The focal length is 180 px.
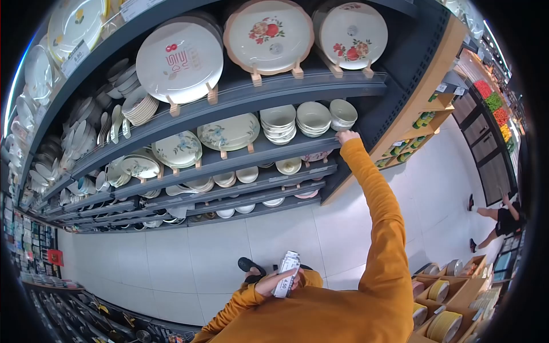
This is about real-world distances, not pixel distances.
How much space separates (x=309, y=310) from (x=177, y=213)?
1.168m

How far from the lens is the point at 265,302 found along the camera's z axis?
1.221ft

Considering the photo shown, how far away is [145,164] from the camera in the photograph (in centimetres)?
63.4

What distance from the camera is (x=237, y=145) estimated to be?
64.6 cm

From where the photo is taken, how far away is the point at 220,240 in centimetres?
147.1

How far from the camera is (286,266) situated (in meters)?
0.414

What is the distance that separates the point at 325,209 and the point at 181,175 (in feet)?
4.158

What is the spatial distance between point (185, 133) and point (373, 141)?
2.233ft

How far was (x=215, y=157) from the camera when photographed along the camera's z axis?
66.1 centimetres

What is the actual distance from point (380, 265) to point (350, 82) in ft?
1.403

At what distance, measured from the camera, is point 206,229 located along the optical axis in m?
1.482

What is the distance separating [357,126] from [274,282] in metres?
0.634

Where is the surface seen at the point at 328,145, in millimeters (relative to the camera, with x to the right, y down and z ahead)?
(272, -126, 707)

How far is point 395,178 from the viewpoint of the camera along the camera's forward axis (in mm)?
1579

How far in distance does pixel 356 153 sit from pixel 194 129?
530mm

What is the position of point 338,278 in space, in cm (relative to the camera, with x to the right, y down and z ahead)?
(65.9, 92.8, 127.0)

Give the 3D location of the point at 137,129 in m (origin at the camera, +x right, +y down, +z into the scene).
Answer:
(-0.335, -0.122, 0.360)

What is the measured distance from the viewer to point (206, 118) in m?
0.402
